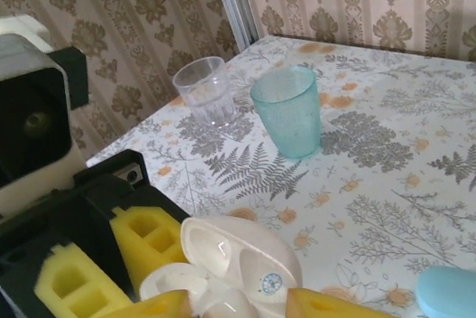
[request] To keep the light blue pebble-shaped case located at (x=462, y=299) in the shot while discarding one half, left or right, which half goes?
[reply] left
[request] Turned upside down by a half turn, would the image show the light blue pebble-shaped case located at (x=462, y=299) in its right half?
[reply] no
